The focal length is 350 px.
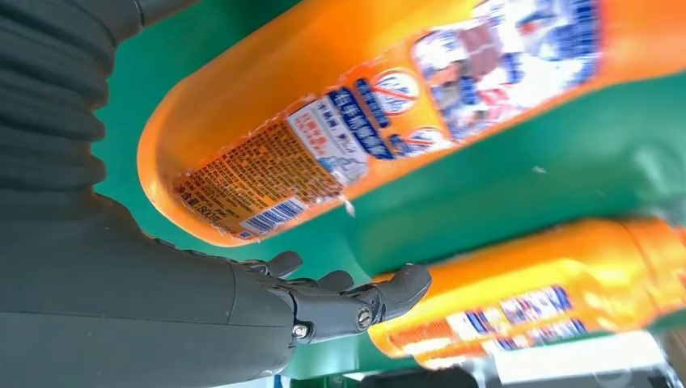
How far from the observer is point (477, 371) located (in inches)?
34.17

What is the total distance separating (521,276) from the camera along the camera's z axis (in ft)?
0.952

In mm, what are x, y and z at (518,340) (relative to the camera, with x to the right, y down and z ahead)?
(183, 149, 359)

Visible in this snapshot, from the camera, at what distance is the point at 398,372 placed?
804 millimetres

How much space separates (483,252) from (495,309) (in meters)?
0.051

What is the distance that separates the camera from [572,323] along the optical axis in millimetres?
331

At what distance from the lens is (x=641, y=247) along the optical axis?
264mm

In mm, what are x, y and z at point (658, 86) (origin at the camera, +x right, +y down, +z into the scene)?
(183, -65, 200)

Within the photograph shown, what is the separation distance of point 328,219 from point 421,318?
0.134 m

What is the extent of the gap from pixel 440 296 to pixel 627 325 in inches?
7.20

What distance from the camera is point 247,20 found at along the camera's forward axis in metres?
0.170

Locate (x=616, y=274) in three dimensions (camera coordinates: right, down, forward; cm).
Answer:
(21.1, 5.9, 26.5)

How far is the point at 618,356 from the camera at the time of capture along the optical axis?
598 millimetres

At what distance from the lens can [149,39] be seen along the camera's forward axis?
17.6 centimetres

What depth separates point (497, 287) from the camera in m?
0.297

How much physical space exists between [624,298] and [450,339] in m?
0.148

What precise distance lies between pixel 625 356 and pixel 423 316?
20.36 inches
